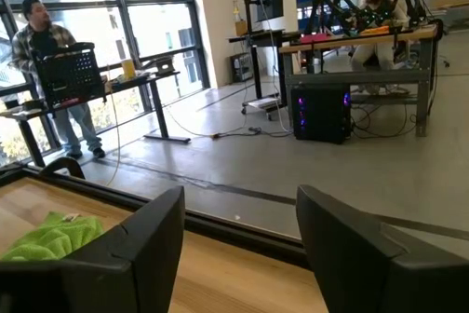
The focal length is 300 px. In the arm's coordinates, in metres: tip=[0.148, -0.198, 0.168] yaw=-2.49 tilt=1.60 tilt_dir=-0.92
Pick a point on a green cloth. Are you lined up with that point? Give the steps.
Green cloth: at (60, 237)
Going straight down, the gripper lands: below the image
Error right in the image: about -0.234 m
Error up in the image: about 0.228 m
Image right, in the arm's axes = (cos(yaw), sin(yaw)) = (cos(-2.49), sin(-2.49)) = (-0.795, -0.606)
Image up, in the arm's axes = (-sin(yaw), cos(yaw)) = (0.606, -0.795)
Move = error right * image right + error up * image up = -0.234 * (-0.795, -0.606) + 0.228 * (0.606, -0.795) = (0.324, -0.039) m
Goal = tip + move = (0.148, -0.198) + (0.324, -0.039) = (0.472, -0.237) m
Distance to move = sqrt(0.324^2 + (-0.039)^2) = 0.326 m
Lined up (within 0.02 m)? 0.326 >= 0.02, so no
